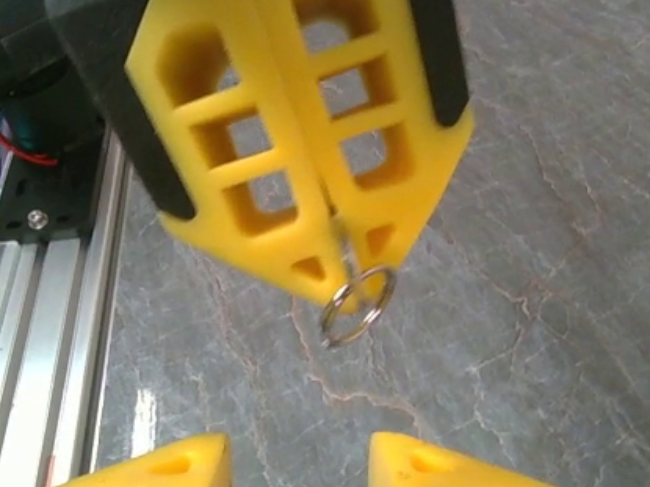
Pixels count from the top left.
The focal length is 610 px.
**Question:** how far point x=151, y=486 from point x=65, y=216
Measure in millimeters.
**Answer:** 371 mm.

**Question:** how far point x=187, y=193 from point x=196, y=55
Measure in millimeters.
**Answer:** 20 mm.

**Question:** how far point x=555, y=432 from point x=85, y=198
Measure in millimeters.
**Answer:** 324 mm.

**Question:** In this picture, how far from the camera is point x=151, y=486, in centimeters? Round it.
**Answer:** 7 cm.

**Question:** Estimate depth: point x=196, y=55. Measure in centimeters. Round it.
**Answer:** 9 cm.

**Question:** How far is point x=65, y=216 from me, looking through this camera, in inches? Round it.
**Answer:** 16 in.

